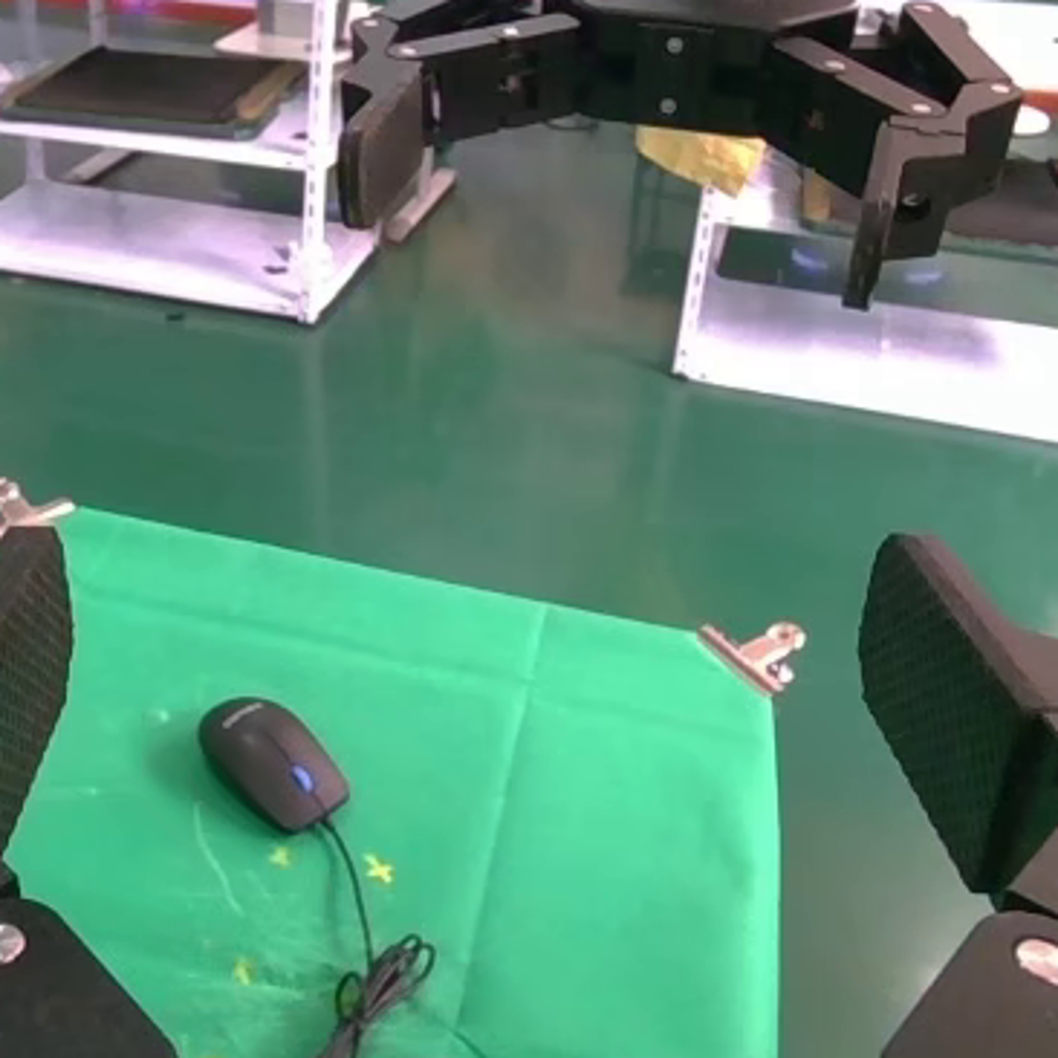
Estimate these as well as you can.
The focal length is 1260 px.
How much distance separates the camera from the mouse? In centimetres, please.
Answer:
approx. 68.9 centimeters
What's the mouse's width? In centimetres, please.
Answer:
approx. 5.0 centimeters
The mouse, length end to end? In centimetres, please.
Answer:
approx. 8.6 centimeters
